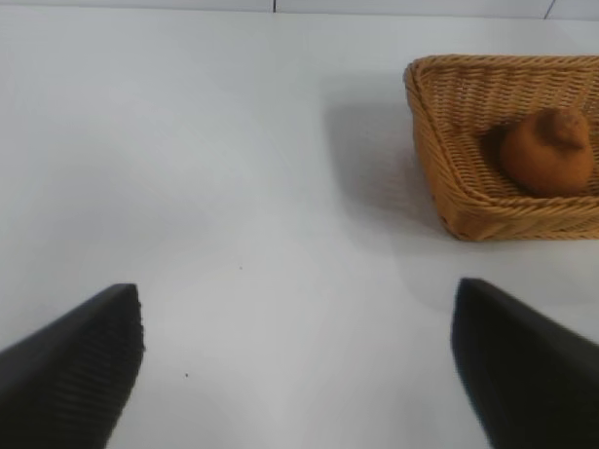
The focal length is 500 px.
Now find how far the surface at 566,114 is from the surface at 346,406. A string stretched from the surface at 346,406 to the surface at 566,114 would measure 33 cm.
Is the surface at 330,358 at less than 60 cm from the camera? Yep.
Check if the surface at 516,388 is closer to camera than the surface at 198,404. Yep.
Estimate how far the surface at 530,248 lies from the surface at 198,404 in the physical scene. Straight-line distance, the surface at 198,404 to the surface at 530,248: 29 cm.
ok so the surface at 530,248 and the surface at 122,417, which one is further away from the camera in this shot Comparing the surface at 530,248 with the surface at 122,417, the object at greater depth is the surface at 530,248.
